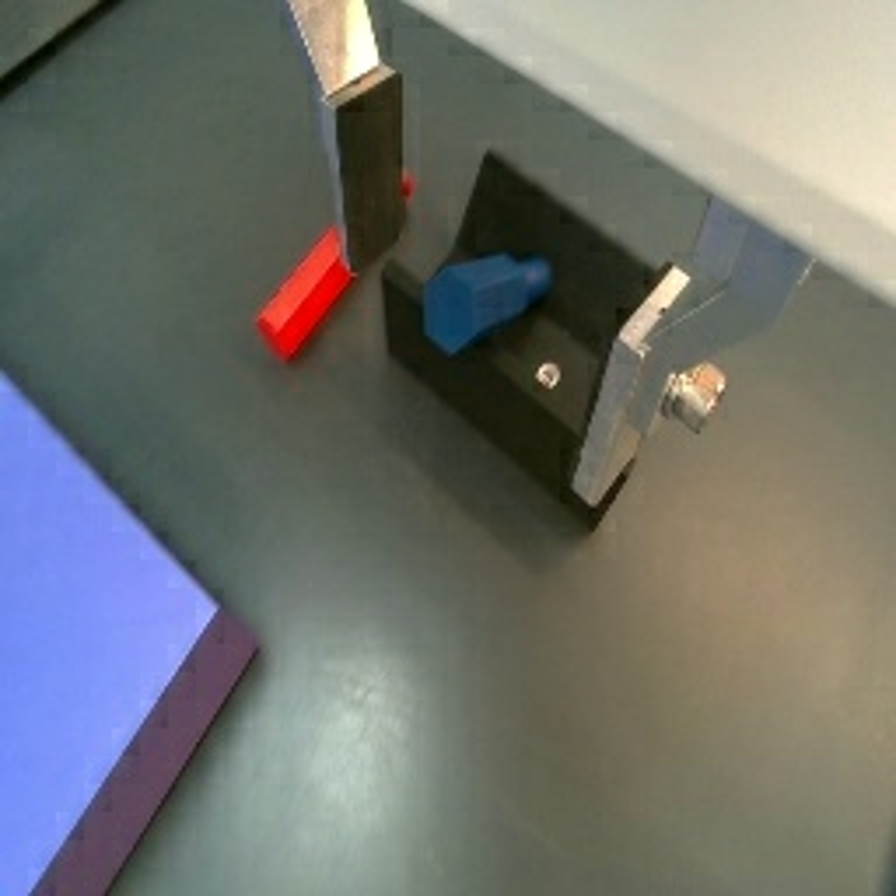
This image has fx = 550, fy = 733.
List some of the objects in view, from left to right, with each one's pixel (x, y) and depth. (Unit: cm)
red plastic peg: [320, 278]; 26.8 cm
blue plastic peg: [463, 302]; 18.8 cm

